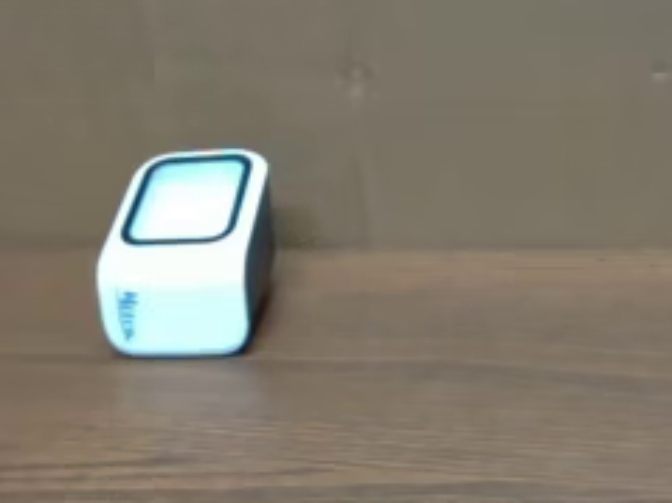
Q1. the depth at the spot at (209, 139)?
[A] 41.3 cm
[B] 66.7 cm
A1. B

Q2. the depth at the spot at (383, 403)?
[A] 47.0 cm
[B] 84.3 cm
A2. A

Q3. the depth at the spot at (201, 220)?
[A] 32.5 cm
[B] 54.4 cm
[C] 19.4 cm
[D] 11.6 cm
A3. B

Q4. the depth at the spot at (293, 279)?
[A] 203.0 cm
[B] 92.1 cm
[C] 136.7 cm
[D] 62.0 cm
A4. D

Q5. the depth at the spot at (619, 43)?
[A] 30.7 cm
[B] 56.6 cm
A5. B

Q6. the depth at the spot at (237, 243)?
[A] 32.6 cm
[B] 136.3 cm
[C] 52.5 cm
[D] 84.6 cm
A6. C

